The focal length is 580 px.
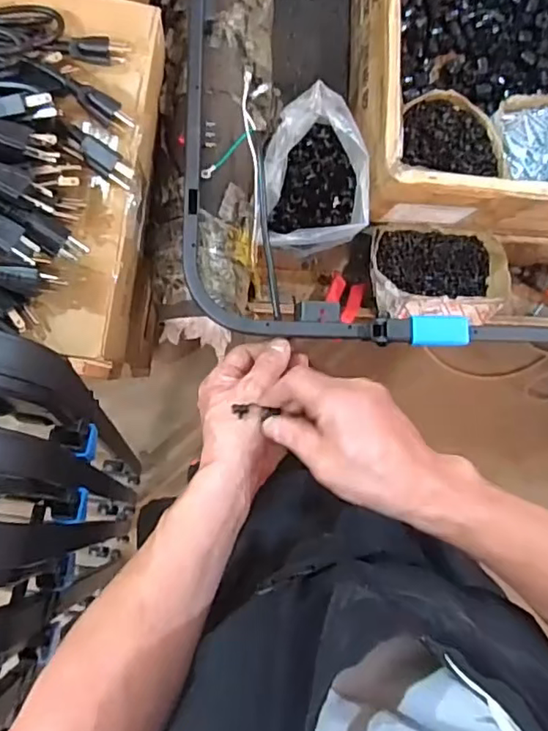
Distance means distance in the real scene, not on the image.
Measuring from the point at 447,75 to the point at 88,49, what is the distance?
0.54 m

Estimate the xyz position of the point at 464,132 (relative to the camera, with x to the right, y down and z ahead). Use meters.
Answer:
(0.251, -0.310, 0.740)

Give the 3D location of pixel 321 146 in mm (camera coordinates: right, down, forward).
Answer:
(60, -282, 711)

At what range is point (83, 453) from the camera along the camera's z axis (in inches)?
22.98

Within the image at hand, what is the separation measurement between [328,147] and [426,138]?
0.448ft

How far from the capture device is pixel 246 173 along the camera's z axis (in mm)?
602

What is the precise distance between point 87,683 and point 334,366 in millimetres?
1075

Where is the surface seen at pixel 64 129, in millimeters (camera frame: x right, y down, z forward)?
(-181, -205, 466)

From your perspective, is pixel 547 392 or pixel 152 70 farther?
pixel 547 392

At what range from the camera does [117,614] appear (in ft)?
1.41

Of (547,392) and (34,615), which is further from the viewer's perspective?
(547,392)

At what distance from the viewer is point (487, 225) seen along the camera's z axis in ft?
2.46

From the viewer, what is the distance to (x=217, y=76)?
57.6 cm

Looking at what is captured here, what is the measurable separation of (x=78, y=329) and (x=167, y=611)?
9.20 inches

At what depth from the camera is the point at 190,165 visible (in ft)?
1.76

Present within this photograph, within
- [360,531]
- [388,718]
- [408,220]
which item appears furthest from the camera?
[408,220]

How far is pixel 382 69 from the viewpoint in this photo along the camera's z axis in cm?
63.0

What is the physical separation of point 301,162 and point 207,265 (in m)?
0.24

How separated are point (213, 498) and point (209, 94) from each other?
0.40 m

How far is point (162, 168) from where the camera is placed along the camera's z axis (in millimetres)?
597

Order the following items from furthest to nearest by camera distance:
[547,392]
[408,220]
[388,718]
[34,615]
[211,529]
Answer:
[547,392] > [408,220] > [34,615] > [211,529] > [388,718]

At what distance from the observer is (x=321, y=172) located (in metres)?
0.72

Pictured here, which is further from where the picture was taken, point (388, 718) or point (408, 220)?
point (408, 220)
